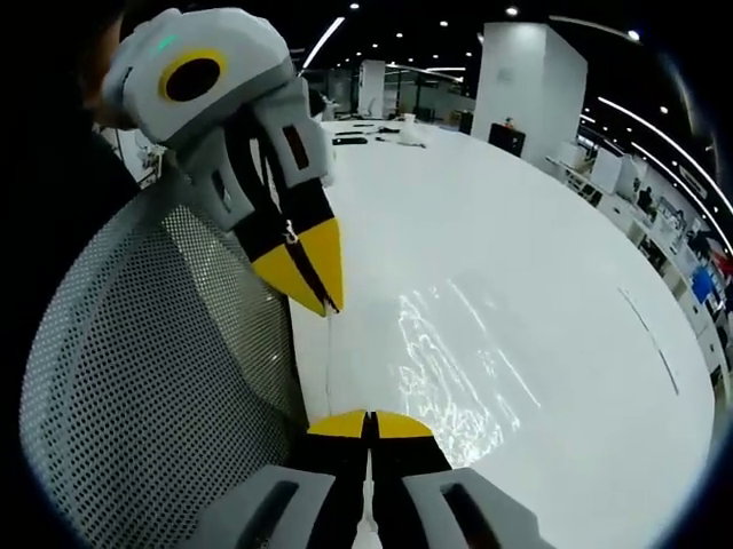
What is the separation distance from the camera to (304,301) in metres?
0.13

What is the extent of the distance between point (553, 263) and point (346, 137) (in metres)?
0.81

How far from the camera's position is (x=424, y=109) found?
13.654ft

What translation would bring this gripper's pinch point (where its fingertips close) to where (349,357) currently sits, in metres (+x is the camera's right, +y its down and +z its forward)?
(-0.026, -0.001, 0.069)

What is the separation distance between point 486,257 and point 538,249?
5.47 inches

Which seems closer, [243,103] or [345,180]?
[243,103]

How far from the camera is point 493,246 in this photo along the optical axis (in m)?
0.33

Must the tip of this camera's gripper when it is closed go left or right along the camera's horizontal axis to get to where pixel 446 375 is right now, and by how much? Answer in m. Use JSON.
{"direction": "right", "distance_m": 0.055}

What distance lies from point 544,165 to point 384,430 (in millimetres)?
2893

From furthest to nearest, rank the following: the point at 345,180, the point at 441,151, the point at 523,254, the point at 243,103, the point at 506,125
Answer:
1. the point at 506,125
2. the point at 441,151
3. the point at 345,180
4. the point at 523,254
5. the point at 243,103

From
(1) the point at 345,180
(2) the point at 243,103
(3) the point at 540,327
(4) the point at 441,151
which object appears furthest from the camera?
(4) the point at 441,151

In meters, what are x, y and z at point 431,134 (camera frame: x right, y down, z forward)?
(0.332, -0.831, 1.034)

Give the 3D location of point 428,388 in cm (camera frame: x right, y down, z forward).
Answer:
(4.9, 7.7, 18.0)

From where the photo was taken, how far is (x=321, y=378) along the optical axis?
0.18m

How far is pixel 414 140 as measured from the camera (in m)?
0.73

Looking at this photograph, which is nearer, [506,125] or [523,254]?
[523,254]

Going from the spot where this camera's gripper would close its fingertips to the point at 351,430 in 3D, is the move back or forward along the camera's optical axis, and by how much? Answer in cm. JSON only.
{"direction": "back", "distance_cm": 4.2}

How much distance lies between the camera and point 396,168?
0.54m

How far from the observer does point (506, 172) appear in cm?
68.0

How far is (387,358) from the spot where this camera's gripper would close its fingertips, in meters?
0.07

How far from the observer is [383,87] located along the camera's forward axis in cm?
406.4

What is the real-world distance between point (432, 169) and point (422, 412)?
0.59m

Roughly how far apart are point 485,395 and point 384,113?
618.0 centimetres

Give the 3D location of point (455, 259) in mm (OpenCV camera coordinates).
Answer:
(113, -44, 295)

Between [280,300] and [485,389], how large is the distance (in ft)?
0.68

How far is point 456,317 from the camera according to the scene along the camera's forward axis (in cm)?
23.1

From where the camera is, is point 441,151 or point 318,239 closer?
point 318,239
